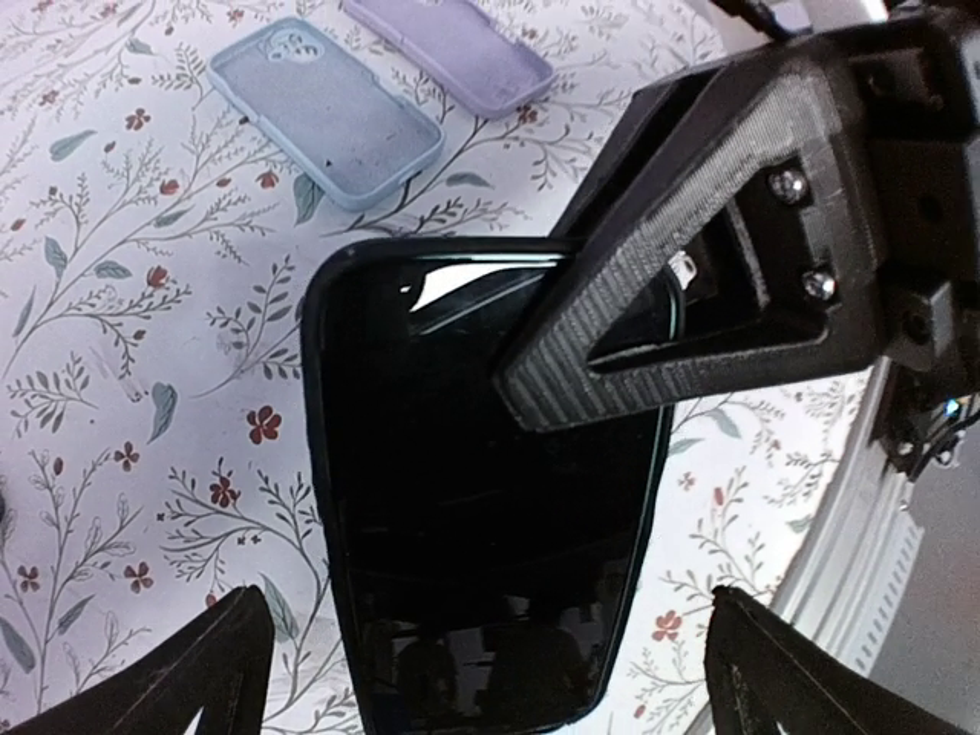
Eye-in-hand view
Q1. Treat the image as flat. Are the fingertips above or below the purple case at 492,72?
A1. Below.

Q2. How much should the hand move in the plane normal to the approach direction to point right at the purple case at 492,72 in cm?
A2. 0.3 centimetres to the right, then 12.6 centimetres up.

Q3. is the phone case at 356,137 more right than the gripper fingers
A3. No.

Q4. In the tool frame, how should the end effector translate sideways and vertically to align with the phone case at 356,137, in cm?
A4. 7.4 centimetres to the left, then 8.4 centimetres up.

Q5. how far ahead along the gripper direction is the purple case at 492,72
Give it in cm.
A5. Approximately 30.0 centimetres.

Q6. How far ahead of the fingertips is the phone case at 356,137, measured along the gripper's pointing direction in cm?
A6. Approximately 23.4 centimetres.

